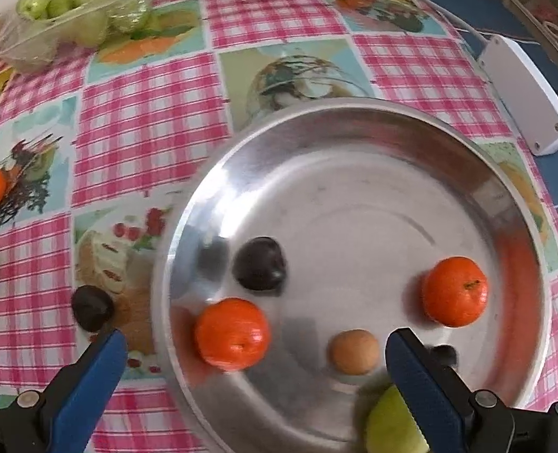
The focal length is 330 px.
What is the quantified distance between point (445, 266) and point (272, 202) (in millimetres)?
108

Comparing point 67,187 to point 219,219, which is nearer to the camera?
point 219,219

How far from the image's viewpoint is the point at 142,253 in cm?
18.7

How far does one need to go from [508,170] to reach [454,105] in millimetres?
70

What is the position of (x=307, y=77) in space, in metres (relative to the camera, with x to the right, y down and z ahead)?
(0.024, -0.118, 0.235)

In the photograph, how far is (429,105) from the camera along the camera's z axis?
0.760 feet

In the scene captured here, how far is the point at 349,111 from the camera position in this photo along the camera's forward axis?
0.619 ft

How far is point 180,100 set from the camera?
0.228m

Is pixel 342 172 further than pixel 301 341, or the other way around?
pixel 342 172

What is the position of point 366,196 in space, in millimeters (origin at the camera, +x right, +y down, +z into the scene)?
(56, -19, 201)

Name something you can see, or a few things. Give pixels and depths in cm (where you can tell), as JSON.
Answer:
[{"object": "white power strip", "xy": [527, 99]}, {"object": "green mango", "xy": [393, 432], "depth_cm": 12.6}, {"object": "steel bowl", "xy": [361, 151], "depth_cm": 20.5}, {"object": "small brown fruit", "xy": [353, 352], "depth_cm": 15.0}, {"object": "dark plum", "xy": [93, 308], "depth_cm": 15.7}]

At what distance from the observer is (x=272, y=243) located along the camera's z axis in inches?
6.66

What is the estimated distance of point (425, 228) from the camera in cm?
19.5

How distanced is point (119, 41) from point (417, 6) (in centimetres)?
33.1

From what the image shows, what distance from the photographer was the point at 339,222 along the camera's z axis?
195 mm

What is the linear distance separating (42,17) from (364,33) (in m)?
0.365

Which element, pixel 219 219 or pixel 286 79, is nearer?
pixel 219 219

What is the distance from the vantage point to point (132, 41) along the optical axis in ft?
0.841
